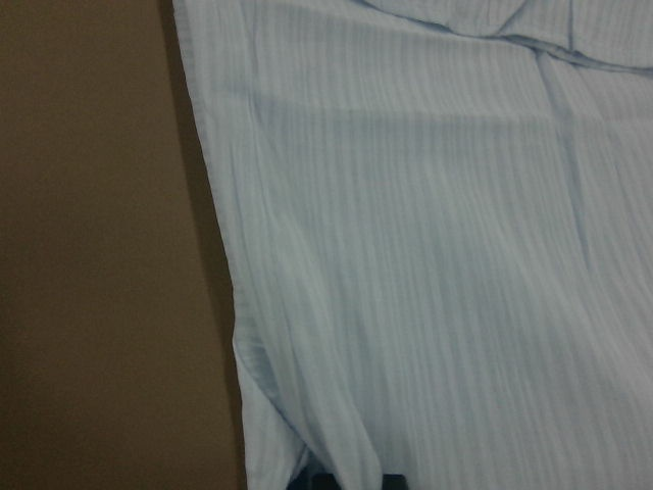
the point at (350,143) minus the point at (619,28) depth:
-0.037 m
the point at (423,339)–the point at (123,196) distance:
0.125 m
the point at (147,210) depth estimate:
0.180 m
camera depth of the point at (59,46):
0.198 m
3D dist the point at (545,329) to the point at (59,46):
0.226 m
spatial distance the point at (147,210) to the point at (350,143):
0.085 m
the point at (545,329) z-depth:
0.179 m
